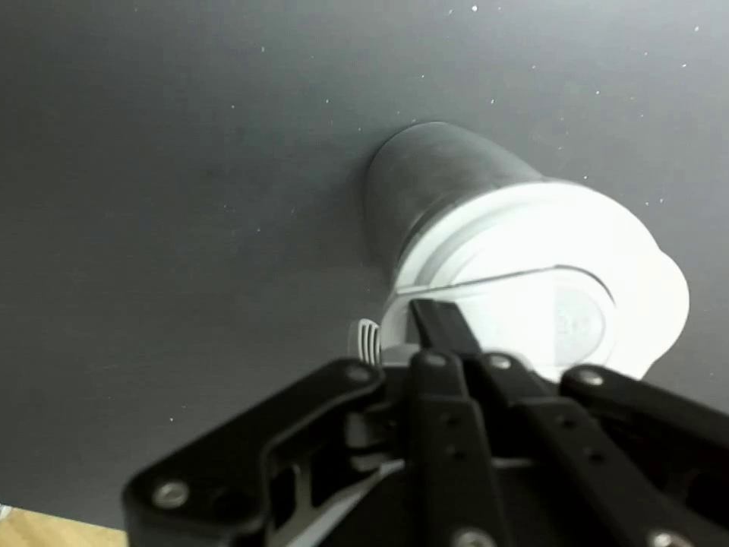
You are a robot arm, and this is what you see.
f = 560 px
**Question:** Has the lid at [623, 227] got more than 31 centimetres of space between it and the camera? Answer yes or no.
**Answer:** No

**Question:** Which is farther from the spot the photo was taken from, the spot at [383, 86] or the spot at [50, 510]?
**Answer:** The spot at [50, 510]

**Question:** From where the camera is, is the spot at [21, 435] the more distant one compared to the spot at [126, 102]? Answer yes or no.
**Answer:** Yes

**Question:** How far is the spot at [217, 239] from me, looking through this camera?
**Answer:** 41.2 centimetres

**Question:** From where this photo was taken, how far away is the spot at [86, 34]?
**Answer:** 36.5 centimetres

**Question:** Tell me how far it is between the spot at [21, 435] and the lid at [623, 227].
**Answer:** 49.8 centimetres

